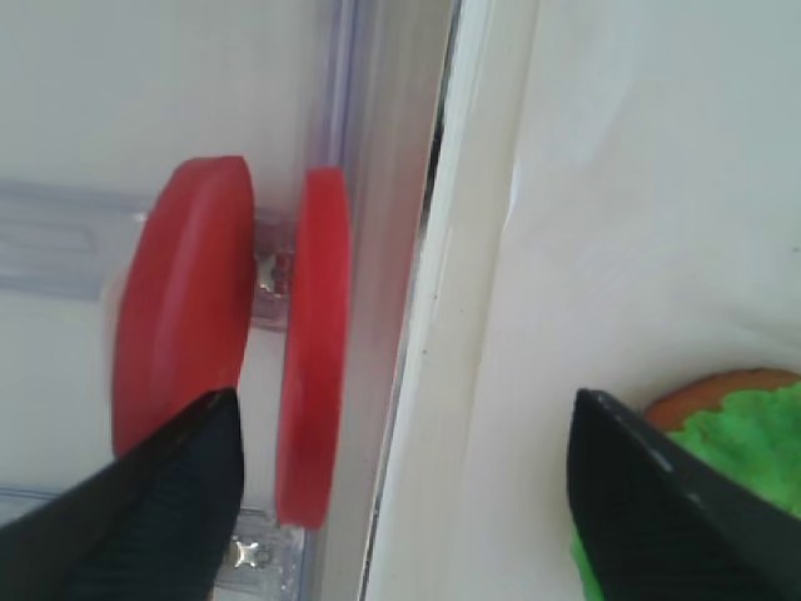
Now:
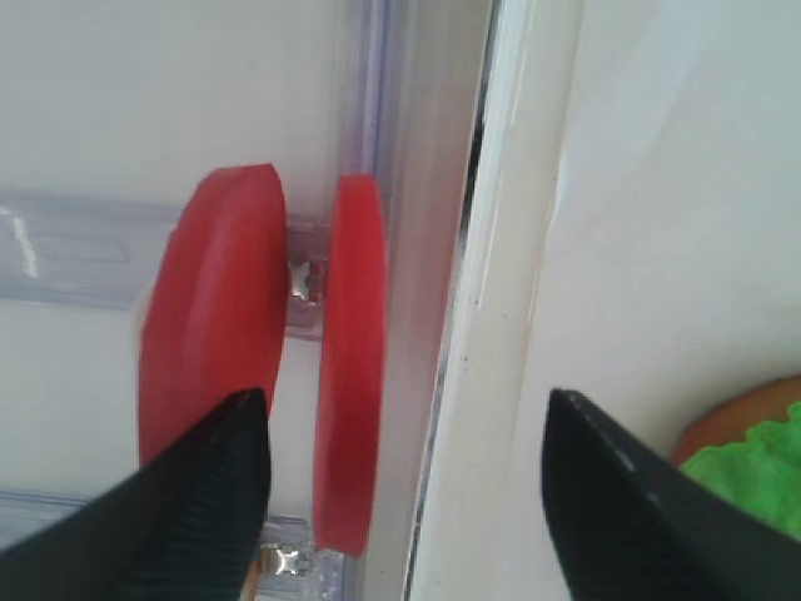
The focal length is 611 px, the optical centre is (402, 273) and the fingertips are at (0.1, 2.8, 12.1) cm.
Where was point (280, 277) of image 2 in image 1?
[248, 268]
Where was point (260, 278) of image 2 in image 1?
[229, 265]
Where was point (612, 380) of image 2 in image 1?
[564, 374]
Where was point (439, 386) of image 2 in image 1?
[399, 378]
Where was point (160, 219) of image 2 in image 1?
[128, 210]
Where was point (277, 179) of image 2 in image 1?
[247, 172]
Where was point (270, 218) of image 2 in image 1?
[240, 210]
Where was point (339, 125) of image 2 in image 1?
[307, 123]
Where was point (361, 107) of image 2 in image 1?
[328, 106]
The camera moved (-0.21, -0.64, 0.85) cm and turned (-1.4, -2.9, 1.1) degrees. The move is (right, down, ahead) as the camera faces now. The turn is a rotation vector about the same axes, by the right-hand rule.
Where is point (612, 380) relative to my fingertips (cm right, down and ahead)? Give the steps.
Same point in image 1: (564, 374)
Lens distortion: small
Without the rotation = (564, 374) rotated by (1.4, 2.9, -1.1) degrees = (599, 357)
Parallax in y = 357 − 380 = -23 px
Pixels from centre = 357 − 273 = 84 px
Depth = (focal length × move down − pixels from centre × move ahead) ÷ parallax = (611 × (-0.64) − 84 × 0.85) ÷ (-23) = (-391.04 − 71.4) ÷ (-23) = -462.44 ÷ (-23) = 20.1 cm
Right of the camera = (x − centre x) × depth ÷ focal length = (612 − 402) × 20.1 ÷ 611 = 6.9 cm
Down from the camera = (y − centre y) × depth ÷ focal length = (380 − 273) × 20.1 ÷ 611 = 3.5 cm
From the fingertips = (right, down, depth) − fingertips = (6.9, 3.5, 20.1) − (0.1, 2.8, 12.1) = (6.8, 0.7, 8.0) cm
If I closed now, would that point be between the fingertips? no
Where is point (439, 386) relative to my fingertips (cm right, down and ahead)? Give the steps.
Same point in image 1: (399, 378)
Lens distortion: small
Without the rotation = (399, 378) rotated by (1.4, 2.9, -1.1) degrees = (432, 363)
Parallax in y = 363 − 386 = -23 px
Pixels from centre = 363 − 273 = 90 px
Depth = (focal length × move down − pixels from centre × move ahead) ÷ parallax = (611 × (-0.64) − 90 × 0.85) ÷ (-23) = (-391.04 − 76.5) ÷ (-23) = -467.54 ÷ (-23) = 20.3 cm
Right of the camera = (x − centre x) × depth ÷ focal length = (439 − 402) × 20.3 ÷ 611 = 1.2 cm
Down from the camera = (y − centre y) × depth ÷ focal length = (386 − 273) × 20.3 ÷ 611 = 3.8 cm
From the fingertips = (right, down, depth) − fingertips = (1.2, 3.8, 20.3) − (0.1, 2.8, 12.1) = (1.1, 1.0, 8.2) cm
If I closed now, would that point be between the fingertips? no
